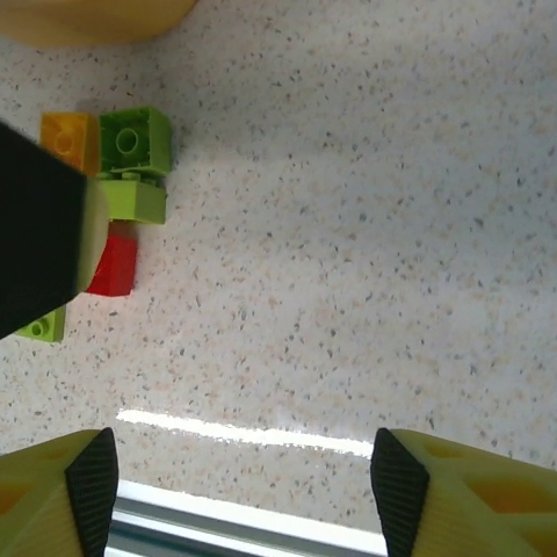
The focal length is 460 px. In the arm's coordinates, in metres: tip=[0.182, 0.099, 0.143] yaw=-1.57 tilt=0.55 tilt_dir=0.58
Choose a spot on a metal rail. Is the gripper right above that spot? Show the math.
Metal rail: at (247, 522)
Where the gripper would land: (332, 351)
Error right in the picture ≈ -0.046 m
Error up in the picture ≈ -0.094 m
Picture right, in the arm's axes = (cos(yaw), sin(yaw)) = (cos(-1.57), sin(-1.57)) = (0.001, -1.000)
Picture up, in the arm's axes = (-sin(yaw), cos(yaw)) = (1.000, 0.001)
Move = error right × picture right + error up × picture up = -0.046 × (0.001, -1.000) + (-0.094) × (1.000, 0.001) = (-0.094, 0.046) m
Goal = tip + move = (0.182, 0.099) + (-0.094, 0.046) = (0.088, 0.145) m
Distance to move = √((-0.094)² + 0.046²) = 0.105 m
Lined up (within 0.02 m)? 0.105 ≥ 0.02, so no
